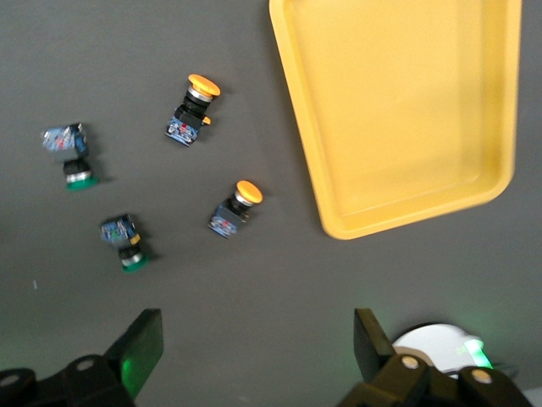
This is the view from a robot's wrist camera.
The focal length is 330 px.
Please determine how far apart pixel 45,53 and the yellow tray near 407,109 are.
1. 919 mm
2. 97 mm
3. 434 mm
4. 205 mm
3.
Let me know the depth of the yellow tray near 407,109.
1. 415 mm
2. 611 mm
1.
Depth reading at pixel 146,387?
1. 291 mm
2. 617 mm
2.
If you measured straight from pixel 358,80 to pixel 13,186 with a ruler, what would you get?
1. 171 mm
2. 466 mm
3. 769 mm
4. 283 mm
2.
From the camera's point of view, is pixel 45,53 or pixel 13,186 farther away?
1. pixel 13,186
2. pixel 45,53
1.
Where along the depth axis is pixel 84,125, counting from the camera?
1. 3280 mm
2. 402 mm
3. 809 mm
4. 1629 mm
2.
Distance of pixel 84,125 relative to pixel 148,26?
1. 277 mm
2. 533 mm
3. 144 mm
4. 1027 mm
3.
I want to know how far pixel 358,80 is from the camera.
1. 395 mm
2. 113 mm
3. 212 mm
4. 61 mm
1.
